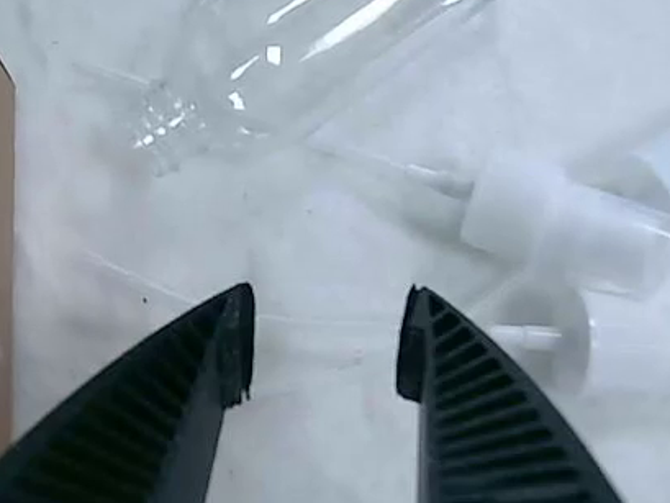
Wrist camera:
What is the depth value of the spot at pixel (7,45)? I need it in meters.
Estimated at 0.200 m.
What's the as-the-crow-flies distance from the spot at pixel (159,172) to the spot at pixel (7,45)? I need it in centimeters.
The distance is about 6.0 cm.
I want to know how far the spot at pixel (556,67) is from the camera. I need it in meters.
0.202 m.
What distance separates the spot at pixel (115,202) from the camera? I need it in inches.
Depth: 7.4 in.
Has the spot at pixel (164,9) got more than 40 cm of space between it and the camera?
No.
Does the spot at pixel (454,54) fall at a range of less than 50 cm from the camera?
Yes.
